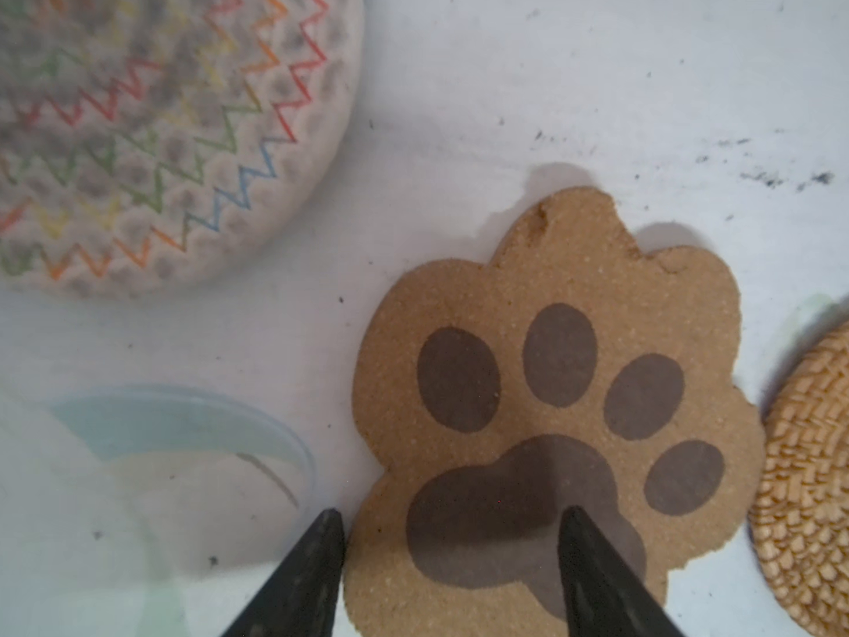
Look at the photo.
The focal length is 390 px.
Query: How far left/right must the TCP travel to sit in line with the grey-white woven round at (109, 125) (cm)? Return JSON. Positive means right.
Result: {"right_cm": -6}
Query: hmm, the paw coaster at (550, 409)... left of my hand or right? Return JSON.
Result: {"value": "right"}
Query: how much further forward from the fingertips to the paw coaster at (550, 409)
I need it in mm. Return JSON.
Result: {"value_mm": 17}
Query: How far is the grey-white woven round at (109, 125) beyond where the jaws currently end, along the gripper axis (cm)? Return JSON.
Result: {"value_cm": 2}
